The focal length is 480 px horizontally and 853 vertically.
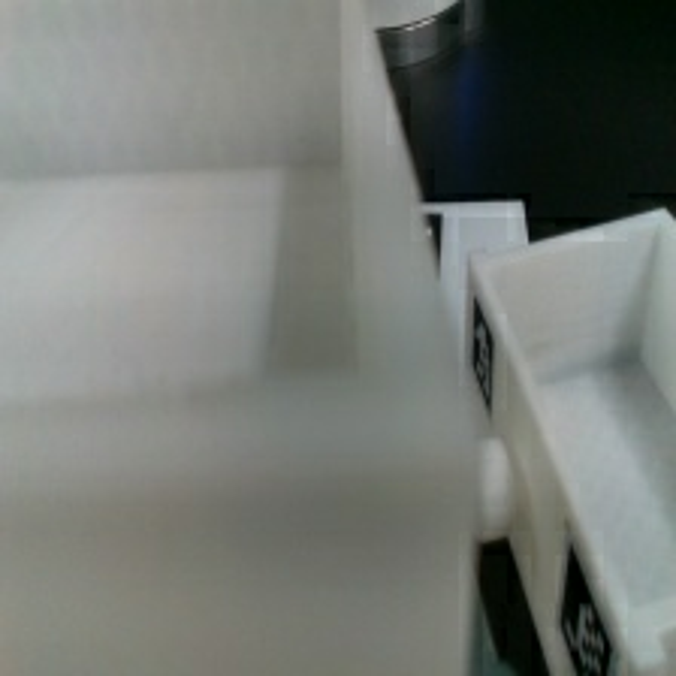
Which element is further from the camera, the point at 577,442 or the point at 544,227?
the point at 544,227

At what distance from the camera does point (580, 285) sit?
0.654 ft

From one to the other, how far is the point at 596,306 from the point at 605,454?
0.036 m

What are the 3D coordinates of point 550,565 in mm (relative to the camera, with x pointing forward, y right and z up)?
(144, 63, -40)

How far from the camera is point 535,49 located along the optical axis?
0.443 meters

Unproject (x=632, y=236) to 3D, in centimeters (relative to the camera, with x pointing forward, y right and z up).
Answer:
(19.4, 11.8, 2.2)

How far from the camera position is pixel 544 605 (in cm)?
15.0

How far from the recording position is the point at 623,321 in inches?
8.20

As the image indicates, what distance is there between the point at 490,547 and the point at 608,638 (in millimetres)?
62

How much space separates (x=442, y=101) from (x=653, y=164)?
15.9cm

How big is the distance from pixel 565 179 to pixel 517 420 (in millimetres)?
191

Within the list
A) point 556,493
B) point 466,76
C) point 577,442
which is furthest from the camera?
point 466,76

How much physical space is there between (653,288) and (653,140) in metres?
0.160

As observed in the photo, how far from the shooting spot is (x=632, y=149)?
0.323 meters

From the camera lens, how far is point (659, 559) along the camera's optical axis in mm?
164

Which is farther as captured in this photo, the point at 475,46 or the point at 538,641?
the point at 475,46

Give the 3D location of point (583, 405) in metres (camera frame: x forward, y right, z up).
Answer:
(0.205, 0.103, -0.018)

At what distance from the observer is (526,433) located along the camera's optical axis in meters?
0.153

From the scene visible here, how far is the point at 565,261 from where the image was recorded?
0.195 meters

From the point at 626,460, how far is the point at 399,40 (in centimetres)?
33.8

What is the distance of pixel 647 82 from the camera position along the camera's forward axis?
377 millimetres

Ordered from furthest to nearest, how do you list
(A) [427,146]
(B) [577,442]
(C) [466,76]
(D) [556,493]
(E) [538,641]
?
(C) [466,76]
(A) [427,146]
(B) [577,442]
(E) [538,641]
(D) [556,493]
